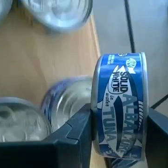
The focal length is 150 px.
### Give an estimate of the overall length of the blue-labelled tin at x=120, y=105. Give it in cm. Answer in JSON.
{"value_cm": 6.5}

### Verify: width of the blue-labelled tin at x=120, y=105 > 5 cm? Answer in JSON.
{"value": false}

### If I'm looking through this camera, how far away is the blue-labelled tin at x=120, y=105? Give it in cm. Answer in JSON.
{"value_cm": 8.4}

